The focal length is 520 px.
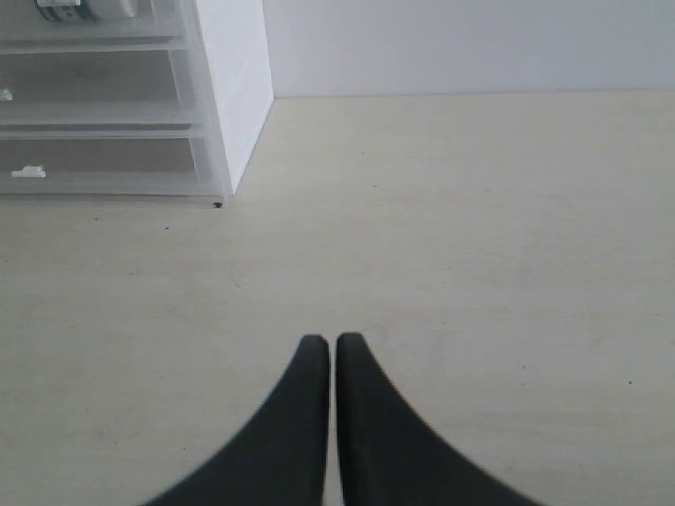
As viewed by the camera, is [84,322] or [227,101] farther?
[227,101]

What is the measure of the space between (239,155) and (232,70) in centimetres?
8.1

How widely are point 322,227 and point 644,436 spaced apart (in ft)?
0.89

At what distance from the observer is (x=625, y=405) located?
29.8cm

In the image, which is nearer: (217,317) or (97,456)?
(97,456)

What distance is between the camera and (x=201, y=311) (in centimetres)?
37.4

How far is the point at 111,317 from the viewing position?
373 mm

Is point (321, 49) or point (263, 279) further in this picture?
point (321, 49)

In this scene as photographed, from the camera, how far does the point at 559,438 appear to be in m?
0.28

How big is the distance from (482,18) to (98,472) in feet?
1.91

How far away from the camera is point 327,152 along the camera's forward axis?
560 mm

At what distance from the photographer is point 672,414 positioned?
0.958 ft

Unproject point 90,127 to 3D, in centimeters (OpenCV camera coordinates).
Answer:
(-21.3, -9.1, 45.4)

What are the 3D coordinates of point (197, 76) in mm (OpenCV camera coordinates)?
(-112, -126, 424)

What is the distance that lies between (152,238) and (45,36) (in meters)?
0.18

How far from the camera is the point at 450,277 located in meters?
0.39

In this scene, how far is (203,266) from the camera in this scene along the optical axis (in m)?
0.41

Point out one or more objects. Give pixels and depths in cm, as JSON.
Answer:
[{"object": "bench", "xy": [475, 265], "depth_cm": 40.1}]
